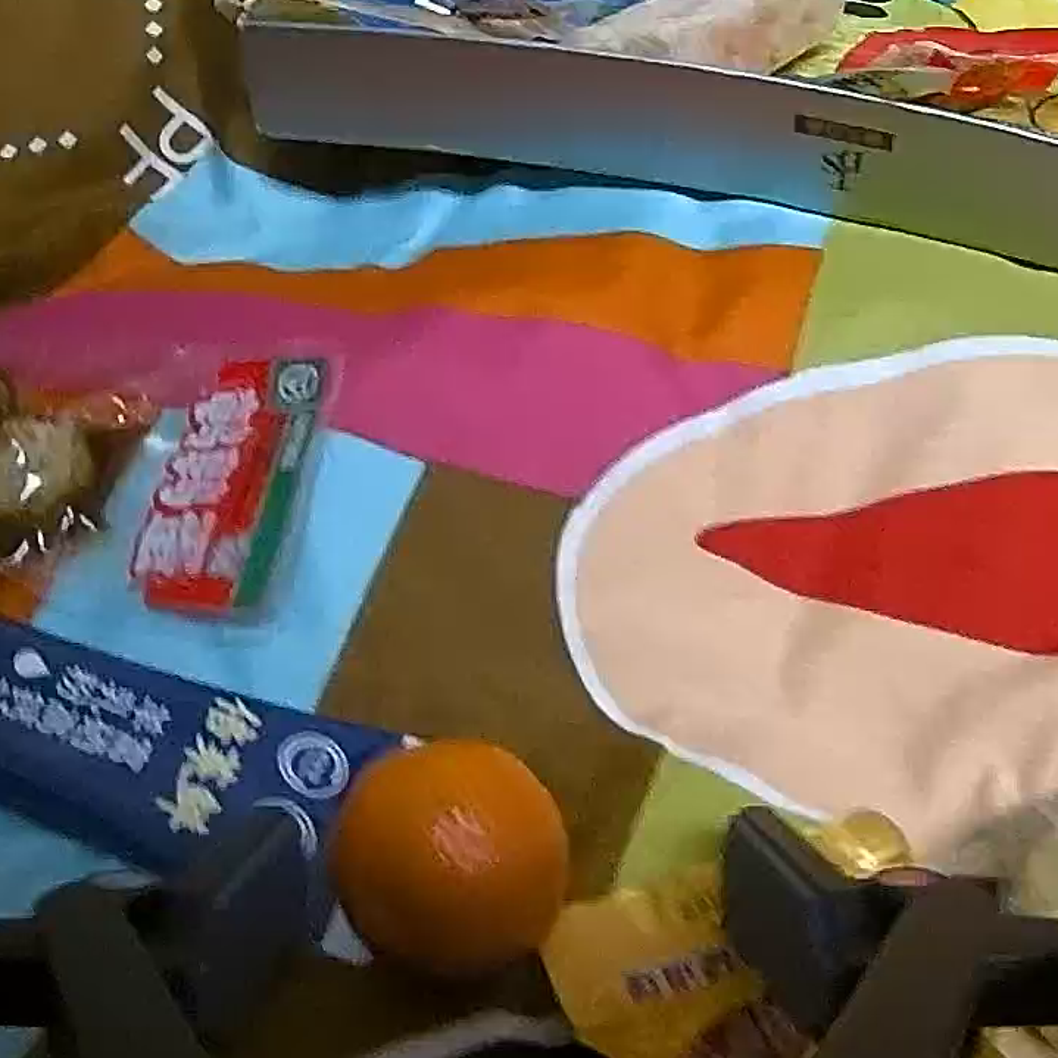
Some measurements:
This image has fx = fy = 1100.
Edge to edge, the small round orange mandarin near x=449, y=848 spans 34 millimeters.
In terms of distance to the camera, between the small round orange mandarin near x=449, y=848 and the colourful bedsheet near x=695, y=503 the larger belongs to the colourful bedsheet.
